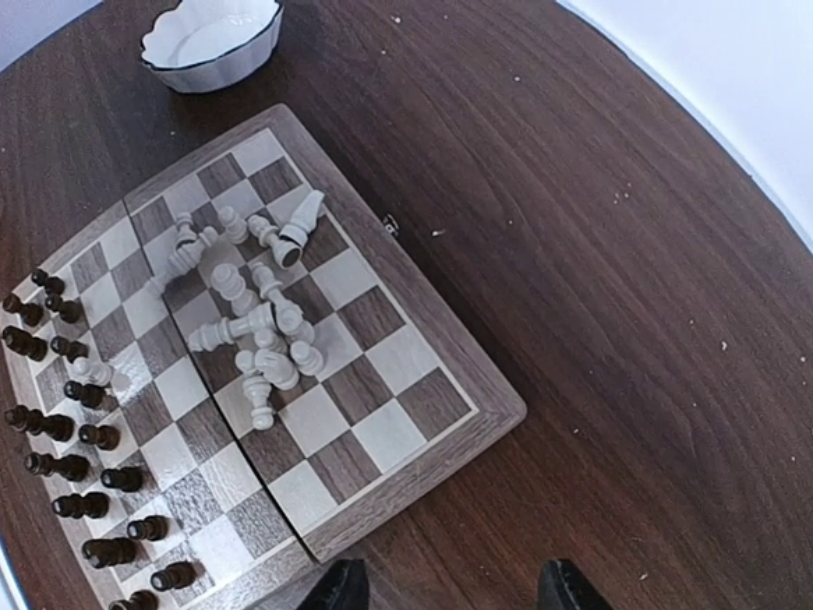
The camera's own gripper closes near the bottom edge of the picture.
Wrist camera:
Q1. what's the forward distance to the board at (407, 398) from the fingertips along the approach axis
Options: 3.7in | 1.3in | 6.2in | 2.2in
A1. 6.2in

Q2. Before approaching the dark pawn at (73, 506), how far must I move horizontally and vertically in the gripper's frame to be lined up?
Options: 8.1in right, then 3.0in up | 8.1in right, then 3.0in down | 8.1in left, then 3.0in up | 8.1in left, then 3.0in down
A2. 8.1in left, then 3.0in down

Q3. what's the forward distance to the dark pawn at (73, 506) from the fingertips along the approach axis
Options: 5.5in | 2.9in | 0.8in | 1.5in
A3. 2.9in

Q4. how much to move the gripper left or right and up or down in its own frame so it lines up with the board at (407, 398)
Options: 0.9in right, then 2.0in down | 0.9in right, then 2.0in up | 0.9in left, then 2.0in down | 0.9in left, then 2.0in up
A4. 0.9in left, then 2.0in down

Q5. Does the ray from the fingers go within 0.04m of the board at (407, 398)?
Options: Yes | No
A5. No

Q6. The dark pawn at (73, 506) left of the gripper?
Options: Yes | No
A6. Yes

